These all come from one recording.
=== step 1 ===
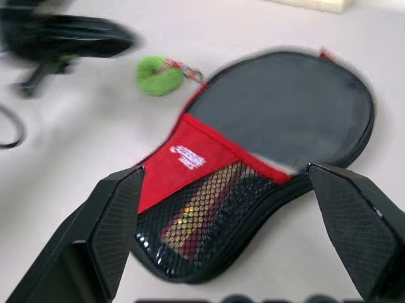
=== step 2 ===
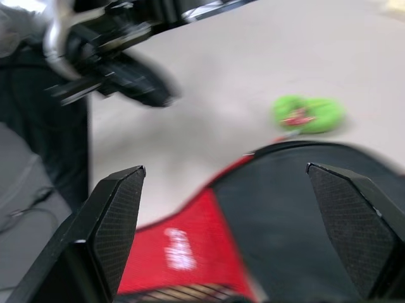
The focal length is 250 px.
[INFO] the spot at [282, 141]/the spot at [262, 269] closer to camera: spot at [262, 269]
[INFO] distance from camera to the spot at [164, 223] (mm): 219
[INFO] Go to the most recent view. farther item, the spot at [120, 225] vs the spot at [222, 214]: spot at [222, 214]
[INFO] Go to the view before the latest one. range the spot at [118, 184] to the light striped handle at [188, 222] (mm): 131
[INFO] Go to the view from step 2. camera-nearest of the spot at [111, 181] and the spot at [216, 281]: spot at [111, 181]
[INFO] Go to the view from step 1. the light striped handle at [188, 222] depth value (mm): 199
